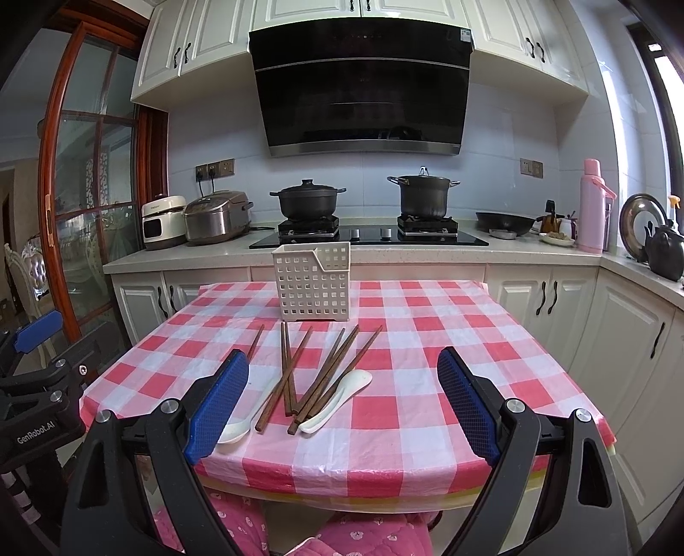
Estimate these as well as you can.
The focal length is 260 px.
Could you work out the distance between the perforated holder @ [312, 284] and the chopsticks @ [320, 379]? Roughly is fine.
approx 20 cm

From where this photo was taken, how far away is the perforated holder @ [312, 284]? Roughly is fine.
50 cm, roughly.

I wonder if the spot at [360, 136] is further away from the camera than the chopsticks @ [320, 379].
Yes

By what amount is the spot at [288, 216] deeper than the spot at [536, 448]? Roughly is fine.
I'd say 92 cm.

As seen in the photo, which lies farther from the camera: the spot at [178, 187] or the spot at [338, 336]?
Farther: the spot at [178, 187]

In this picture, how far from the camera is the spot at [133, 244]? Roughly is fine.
Roughly 125 cm from the viewpoint.

